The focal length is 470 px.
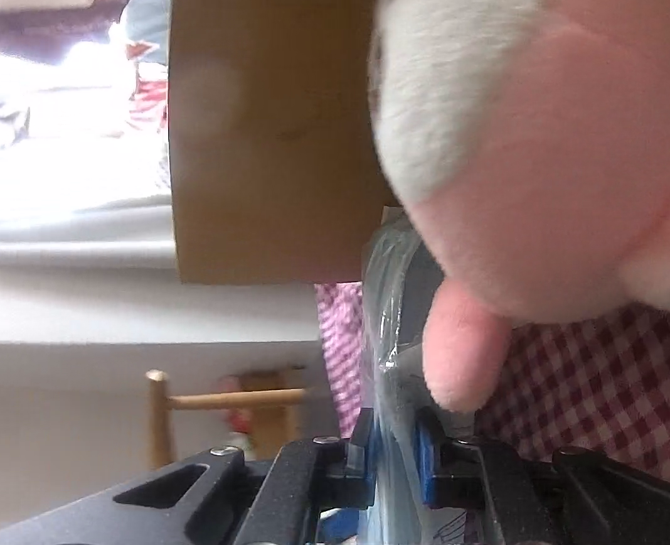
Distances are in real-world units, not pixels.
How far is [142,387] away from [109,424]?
8.92 inches

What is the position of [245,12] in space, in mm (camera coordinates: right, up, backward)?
(-29, 78, -123)

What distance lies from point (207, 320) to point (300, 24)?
3.819 ft

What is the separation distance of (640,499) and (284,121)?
0.527 feet

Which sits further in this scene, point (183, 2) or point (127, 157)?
point (127, 157)

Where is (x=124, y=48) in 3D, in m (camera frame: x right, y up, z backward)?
(-0.939, 0.975, -1.718)

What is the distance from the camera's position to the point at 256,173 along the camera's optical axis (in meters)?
0.196

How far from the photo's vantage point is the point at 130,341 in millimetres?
1156

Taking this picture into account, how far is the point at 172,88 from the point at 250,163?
51 mm

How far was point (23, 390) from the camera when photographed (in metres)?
1.387

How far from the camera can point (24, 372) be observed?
124.4 centimetres

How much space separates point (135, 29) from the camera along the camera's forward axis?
1.658 metres

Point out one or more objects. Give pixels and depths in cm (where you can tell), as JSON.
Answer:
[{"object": "checked cloth", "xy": [652, 412]}, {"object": "plush toy", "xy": [576, 129]}, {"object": "box wall", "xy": [270, 97], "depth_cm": 15.7}]

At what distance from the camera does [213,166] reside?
0.617ft

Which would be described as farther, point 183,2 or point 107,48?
point 107,48

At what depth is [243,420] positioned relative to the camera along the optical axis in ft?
4.585

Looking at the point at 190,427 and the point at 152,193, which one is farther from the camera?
the point at 190,427

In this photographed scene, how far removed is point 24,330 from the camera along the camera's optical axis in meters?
1.085
